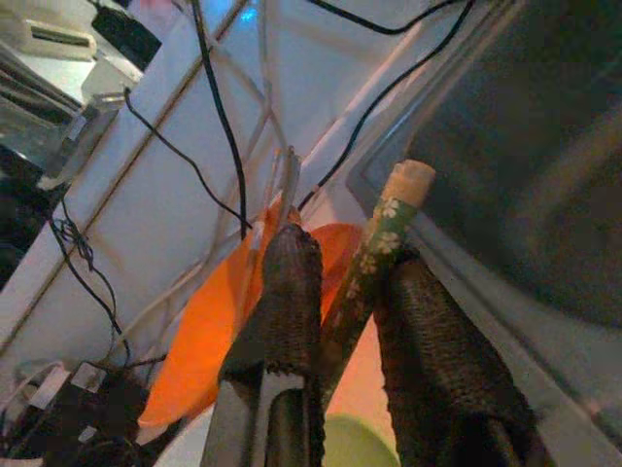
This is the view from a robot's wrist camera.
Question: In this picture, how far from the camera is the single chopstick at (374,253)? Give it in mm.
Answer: 91 millimetres

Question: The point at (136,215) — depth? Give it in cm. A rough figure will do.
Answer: 47 centimetres

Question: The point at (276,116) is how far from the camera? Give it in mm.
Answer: 439 millimetres

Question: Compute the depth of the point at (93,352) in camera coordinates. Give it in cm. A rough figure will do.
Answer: 54 centimetres

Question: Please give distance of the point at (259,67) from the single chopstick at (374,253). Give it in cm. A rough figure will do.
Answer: 38 centimetres

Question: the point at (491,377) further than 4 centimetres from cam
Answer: Yes

